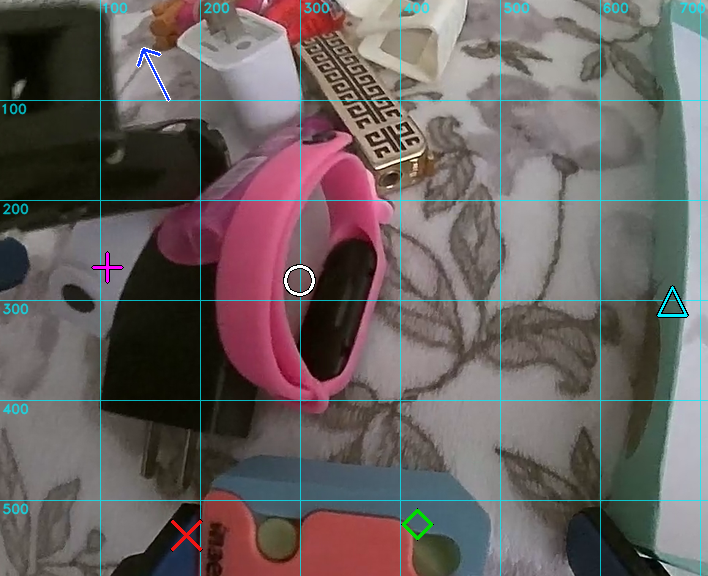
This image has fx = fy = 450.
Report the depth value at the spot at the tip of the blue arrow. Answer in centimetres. 20.9
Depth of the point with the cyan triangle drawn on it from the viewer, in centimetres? 9.5
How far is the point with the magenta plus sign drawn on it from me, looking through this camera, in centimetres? 9.5
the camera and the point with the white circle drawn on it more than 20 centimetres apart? No
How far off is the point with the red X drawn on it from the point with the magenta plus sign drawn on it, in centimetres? 6.5
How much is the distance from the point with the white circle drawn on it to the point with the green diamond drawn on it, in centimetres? 7.5
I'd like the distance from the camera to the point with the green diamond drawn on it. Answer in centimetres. 8.6
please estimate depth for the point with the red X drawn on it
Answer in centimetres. 8.7
